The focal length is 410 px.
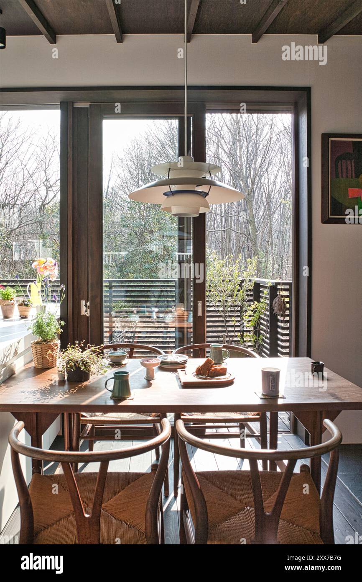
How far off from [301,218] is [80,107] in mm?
1892

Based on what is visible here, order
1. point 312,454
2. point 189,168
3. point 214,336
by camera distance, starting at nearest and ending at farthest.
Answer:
1. point 312,454
2. point 189,168
3. point 214,336

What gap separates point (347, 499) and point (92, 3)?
3.42 m

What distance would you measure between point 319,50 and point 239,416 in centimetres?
272

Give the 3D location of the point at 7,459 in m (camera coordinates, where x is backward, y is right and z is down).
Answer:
(-1.96, -0.84, 0.81)

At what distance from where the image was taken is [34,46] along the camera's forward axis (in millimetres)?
3006

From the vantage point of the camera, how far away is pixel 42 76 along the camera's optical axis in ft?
9.86

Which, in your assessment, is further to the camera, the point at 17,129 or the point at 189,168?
the point at 17,129

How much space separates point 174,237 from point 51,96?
139 cm

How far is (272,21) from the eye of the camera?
2803 mm

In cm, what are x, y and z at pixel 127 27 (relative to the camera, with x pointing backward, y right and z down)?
(-291, -38, -188)

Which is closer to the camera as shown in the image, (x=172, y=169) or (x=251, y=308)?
(x=172, y=169)

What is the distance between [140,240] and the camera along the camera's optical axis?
3.15m

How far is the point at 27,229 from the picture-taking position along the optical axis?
3141mm

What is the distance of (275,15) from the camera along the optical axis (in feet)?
8.77

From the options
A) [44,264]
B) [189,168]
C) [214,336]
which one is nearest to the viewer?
[189,168]

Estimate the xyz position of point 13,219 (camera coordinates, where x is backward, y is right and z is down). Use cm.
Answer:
(-313, -129, -55)

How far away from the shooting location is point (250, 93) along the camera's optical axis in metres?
3.01

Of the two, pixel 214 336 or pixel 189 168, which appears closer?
pixel 189 168

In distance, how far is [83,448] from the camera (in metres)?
3.03

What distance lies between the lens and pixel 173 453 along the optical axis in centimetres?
260

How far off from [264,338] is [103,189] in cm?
200

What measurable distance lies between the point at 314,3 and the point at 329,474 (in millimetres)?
2798
